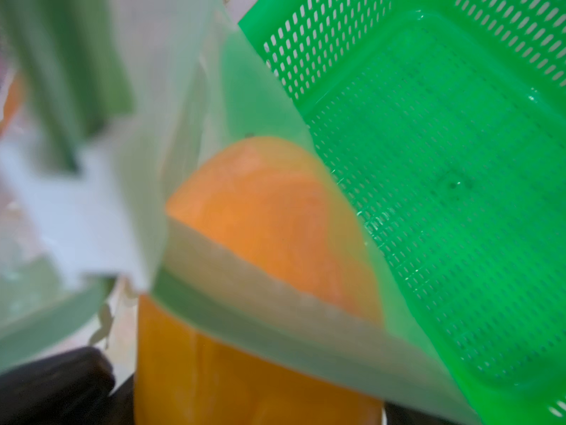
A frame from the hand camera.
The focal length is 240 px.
Query: Please say if the green basket at [456, 101] is on the left or right of the tool. Answer in a sentence.
Result: To bring the tool in line with the green basket at [456, 101], nudge it right.
Query: Ignoring left-right and up-down, how far ahead of the fingers along the tool axis is the green basket at [456, 101]? Answer in a sentence.
Result: Looking down the gripper's axis, the fingertips are behind the green basket at [456, 101] by 177 millimeters.
Query: In the gripper frame, how far must I translate up or down so I'm aligned with the green basket at [456, 101]? Answer in a sentence.
Result: On the wrist cam picture, the green basket at [456, 101] is away from where the fingers aim, vertically, by 83 millimeters up.
